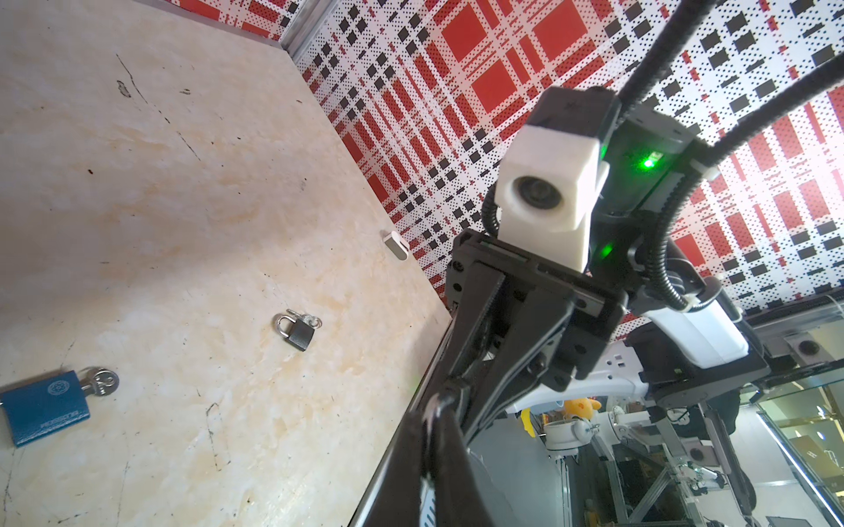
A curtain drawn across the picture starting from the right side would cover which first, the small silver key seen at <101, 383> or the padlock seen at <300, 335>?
the padlock

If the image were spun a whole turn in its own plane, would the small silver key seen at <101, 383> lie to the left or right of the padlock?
left

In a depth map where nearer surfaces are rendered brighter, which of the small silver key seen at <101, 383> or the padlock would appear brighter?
the small silver key

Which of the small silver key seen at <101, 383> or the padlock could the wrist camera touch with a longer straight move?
the padlock

